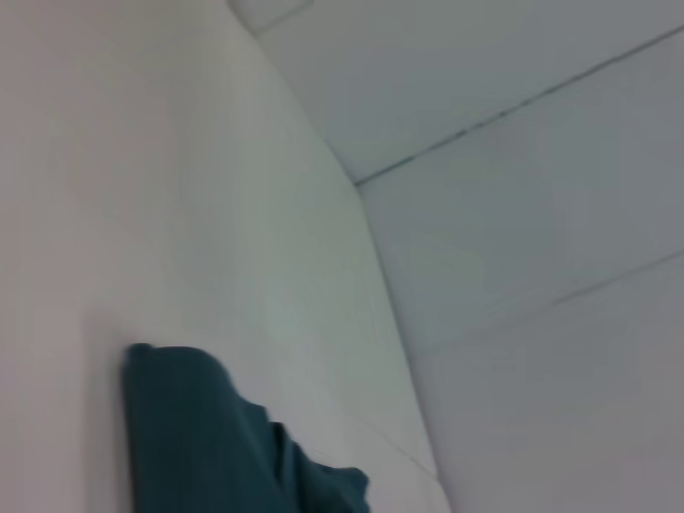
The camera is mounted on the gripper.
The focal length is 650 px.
From where this photo was taken, how far away is the tabletop at (161, 192)?
=> About 47.2 centimetres
Depth order question: does point (513, 95) come after point (196, 482) going away from the camera? Reply YES or NO.
=> YES
How far would I have to move to get from the shirt at (204, 438) to the tabletop at (161, 192) in a straight line?
=> About 21.0 centimetres
Say which is nearer to the lens: the shirt at (204, 438) or point (509, 168).
=> The shirt at (204, 438)
